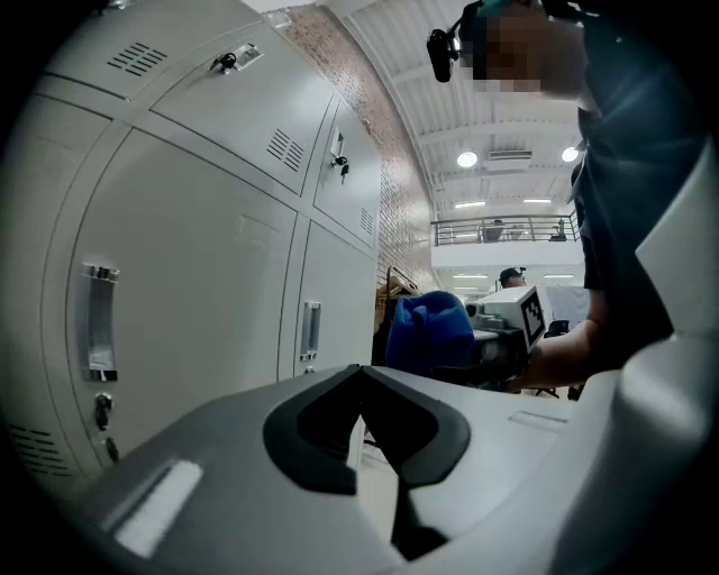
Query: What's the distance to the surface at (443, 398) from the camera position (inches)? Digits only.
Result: 2.5
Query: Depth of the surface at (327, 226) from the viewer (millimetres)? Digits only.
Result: 330
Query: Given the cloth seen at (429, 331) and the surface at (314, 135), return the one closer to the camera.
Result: cloth seen at (429, 331)
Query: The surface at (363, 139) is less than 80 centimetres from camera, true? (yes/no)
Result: Yes
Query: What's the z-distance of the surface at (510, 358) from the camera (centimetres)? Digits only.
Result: 14.2
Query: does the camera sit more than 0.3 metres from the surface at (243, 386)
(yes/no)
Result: No
